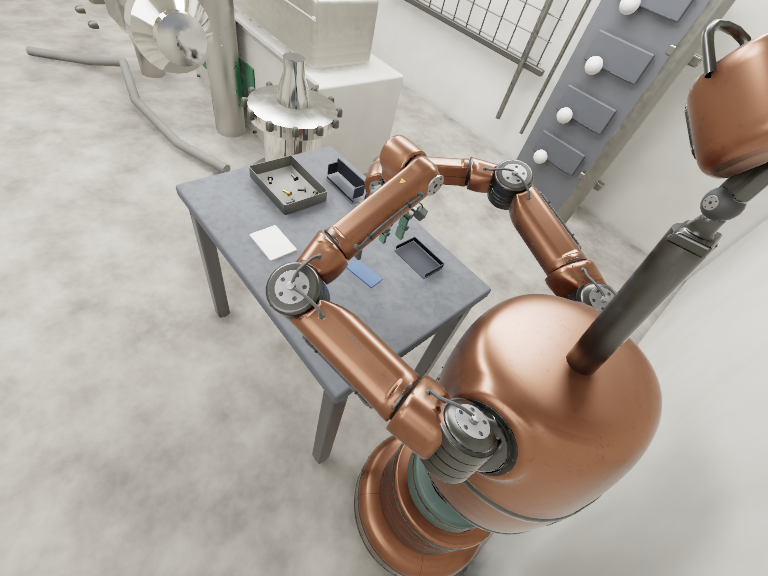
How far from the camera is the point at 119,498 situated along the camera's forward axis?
138.1cm

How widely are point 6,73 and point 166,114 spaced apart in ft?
4.053

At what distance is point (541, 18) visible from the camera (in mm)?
2852

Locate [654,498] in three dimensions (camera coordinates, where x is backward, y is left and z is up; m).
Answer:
(-0.848, -0.623, -0.485)

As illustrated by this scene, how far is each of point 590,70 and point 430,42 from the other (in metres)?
1.894

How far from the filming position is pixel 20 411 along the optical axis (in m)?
1.491

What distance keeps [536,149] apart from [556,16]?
3.145 ft

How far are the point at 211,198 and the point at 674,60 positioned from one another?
239.7cm

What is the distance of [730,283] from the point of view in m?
1.858

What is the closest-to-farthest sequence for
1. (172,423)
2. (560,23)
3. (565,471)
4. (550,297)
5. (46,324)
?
(565,471), (550,297), (172,423), (46,324), (560,23)

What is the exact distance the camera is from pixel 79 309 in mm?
1807

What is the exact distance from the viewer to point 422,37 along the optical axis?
3.830 metres

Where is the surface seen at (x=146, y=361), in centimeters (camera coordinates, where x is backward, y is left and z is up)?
(-171.5, 110.6, -34.2)

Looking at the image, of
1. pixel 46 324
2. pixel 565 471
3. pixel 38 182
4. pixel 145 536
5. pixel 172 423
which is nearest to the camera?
pixel 565 471

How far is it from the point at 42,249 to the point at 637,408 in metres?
2.660

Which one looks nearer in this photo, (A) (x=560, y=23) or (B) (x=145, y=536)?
(B) (x=145, y=536)

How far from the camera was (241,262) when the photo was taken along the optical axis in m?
1.177

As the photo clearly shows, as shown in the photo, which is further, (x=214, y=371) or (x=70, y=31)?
(x=70, y=31)

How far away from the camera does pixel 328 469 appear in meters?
1.584

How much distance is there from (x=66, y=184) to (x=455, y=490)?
2822 mm

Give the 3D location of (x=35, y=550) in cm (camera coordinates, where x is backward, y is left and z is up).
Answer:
(-124.9, 118.1, -89.0)

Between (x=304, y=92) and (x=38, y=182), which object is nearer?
(x=304, y=92)

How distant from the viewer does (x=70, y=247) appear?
2.016m
